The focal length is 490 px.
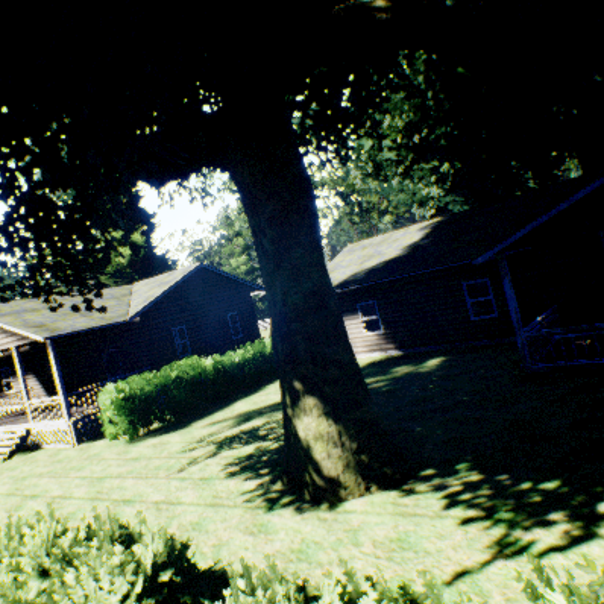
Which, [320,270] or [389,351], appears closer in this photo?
[320,270]

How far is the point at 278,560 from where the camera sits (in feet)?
24.5

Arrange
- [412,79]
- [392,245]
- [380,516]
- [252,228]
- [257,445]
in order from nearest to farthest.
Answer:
1. [380,516]
2. [252,228]
3. [257,445]
4. [392,245]
5. [412,79]

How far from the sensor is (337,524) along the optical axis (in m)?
8.30

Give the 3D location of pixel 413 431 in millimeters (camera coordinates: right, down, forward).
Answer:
(2603, 3132, 12199)

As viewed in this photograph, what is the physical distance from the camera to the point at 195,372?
19.9m

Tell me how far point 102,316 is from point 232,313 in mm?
9571

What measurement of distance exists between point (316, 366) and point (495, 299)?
13.5 metres

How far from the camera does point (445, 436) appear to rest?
37.7 feet

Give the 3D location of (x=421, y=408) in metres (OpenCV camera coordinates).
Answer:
(3.18, 2.95, 13.95)

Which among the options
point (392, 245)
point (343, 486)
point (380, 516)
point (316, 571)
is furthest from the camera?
point (392, 245)

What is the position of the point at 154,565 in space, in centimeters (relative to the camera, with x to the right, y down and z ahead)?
(-178, 316, 561)

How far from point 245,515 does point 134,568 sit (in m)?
3.59

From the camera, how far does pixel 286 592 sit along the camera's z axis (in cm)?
506

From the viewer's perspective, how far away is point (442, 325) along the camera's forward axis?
2192 cm

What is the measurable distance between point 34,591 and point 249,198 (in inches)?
292

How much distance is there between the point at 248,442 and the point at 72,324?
10147 mm

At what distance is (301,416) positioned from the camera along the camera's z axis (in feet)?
30.6

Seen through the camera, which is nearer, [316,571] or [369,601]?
[369,601]

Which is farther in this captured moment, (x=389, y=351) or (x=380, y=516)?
(x=389, y=351)

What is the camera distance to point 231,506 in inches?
386

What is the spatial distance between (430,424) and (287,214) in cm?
666

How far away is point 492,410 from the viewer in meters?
12.6
